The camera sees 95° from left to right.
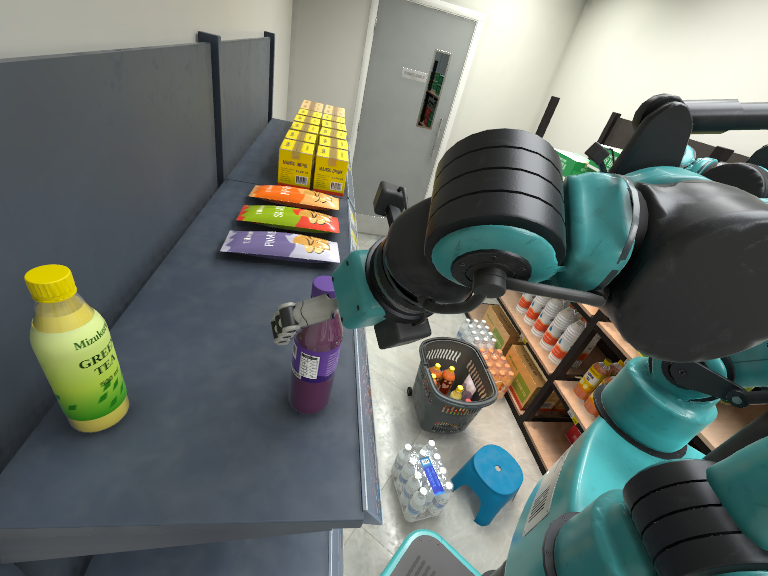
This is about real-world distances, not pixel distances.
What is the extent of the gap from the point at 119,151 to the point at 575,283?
69.1 centimetres

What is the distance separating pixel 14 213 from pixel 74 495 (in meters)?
0.314

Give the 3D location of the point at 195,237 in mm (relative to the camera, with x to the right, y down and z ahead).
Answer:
(-444, -119, 829)

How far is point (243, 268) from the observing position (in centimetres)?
77.2

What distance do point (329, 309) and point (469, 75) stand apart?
11.062 feet

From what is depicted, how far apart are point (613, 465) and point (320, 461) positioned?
0.494 metres

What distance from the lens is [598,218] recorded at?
0.168m

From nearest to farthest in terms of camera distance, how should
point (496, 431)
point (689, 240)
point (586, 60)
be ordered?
point (689, 240) → point (496, 431) → point (586, 60)

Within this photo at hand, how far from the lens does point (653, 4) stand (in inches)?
86.22

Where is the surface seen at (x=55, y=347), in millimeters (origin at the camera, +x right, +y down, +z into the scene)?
(-326, 59, 349)

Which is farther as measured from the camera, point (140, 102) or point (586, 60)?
point (586, 60)

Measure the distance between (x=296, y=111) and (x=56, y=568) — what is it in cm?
318.2

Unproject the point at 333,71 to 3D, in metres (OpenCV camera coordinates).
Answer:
(-0.415, -1.780, 2.893)

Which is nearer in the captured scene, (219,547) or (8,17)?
(8,17)

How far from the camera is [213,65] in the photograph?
948 mm

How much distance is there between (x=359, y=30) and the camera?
2751mm

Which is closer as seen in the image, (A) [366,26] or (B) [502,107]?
(A) [366,26]

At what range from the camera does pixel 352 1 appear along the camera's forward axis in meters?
2.644

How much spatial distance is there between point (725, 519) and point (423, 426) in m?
1.708

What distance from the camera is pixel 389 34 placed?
2.788 meters

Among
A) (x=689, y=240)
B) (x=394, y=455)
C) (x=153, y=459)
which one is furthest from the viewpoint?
(x=394, y=455)

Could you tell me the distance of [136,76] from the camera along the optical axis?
59.3cm

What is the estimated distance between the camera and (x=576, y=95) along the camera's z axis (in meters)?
2.781
